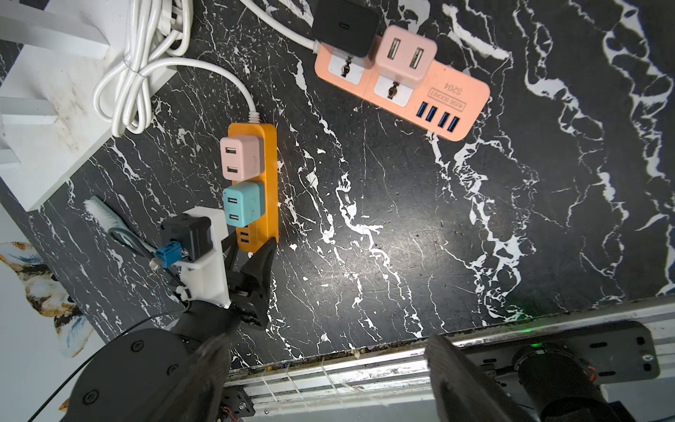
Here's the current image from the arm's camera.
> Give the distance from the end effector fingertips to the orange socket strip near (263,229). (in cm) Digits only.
23.0
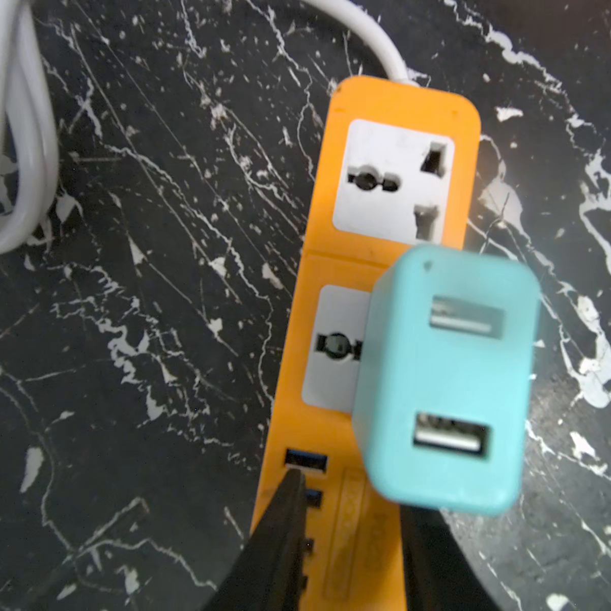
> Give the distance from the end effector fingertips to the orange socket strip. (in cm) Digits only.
1.6
